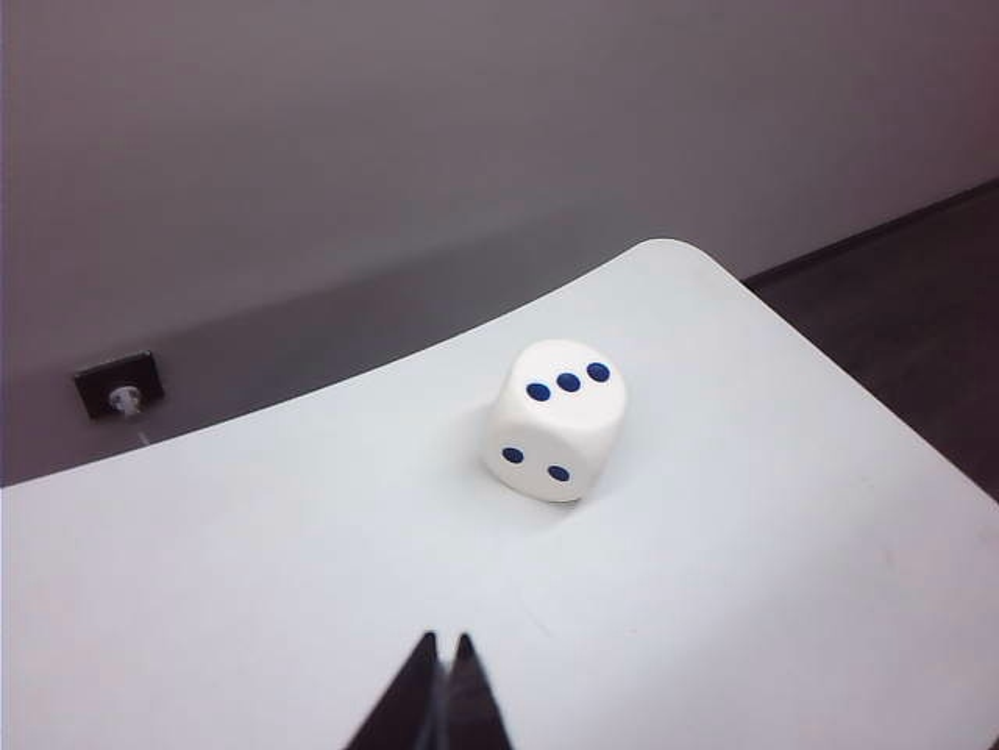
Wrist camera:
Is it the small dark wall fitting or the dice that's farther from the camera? small dark wall fitting
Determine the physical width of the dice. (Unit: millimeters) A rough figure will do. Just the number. 80
